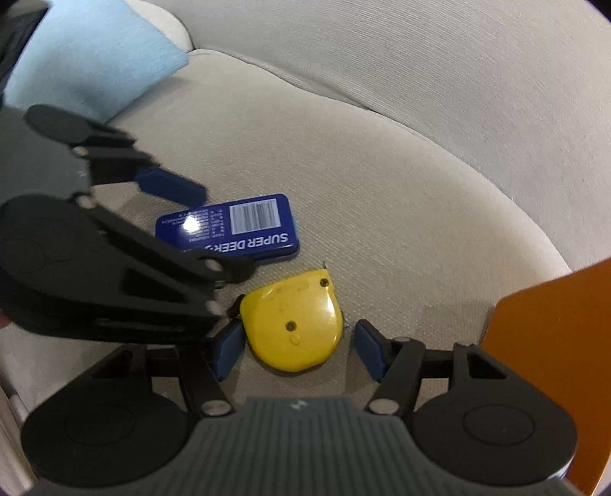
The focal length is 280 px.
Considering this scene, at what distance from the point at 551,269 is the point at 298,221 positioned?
0.234m

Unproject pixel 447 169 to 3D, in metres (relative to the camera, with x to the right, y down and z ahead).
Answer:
(0.122, -0.084, 0.224)

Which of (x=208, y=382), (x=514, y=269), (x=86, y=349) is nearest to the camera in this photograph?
(x=208, y=382)

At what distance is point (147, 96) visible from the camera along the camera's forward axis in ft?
0.803

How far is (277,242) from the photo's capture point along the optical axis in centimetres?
16.4

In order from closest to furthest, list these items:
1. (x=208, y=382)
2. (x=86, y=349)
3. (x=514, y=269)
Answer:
(x=208, y=382)
(x=86, y=349)
(x=514, y=269)

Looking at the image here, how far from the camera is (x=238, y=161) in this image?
8.26 inches

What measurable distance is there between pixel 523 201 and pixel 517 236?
35 millimetres

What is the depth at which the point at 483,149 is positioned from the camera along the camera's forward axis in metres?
0.202

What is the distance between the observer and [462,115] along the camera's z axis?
19.6cm

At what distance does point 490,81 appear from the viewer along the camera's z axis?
0.531 feet

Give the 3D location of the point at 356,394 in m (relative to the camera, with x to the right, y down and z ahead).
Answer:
(0.026, 0.076, 0.152)

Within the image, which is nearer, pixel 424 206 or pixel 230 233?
pixel 230 233

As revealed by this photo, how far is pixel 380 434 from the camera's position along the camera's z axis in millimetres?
49

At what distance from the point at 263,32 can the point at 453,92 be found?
21.4 cm

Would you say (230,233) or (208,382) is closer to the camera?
(208,382)

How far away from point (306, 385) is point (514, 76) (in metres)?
0.276

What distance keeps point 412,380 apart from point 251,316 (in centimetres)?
8.0

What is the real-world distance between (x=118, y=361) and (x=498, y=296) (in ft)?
0.750

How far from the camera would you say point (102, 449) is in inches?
1.42

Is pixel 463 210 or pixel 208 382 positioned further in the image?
pixel 463 210

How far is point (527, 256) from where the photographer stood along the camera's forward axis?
19.4 centimetres

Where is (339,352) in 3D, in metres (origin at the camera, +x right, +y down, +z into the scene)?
(0.016, 0.052, 0.159)
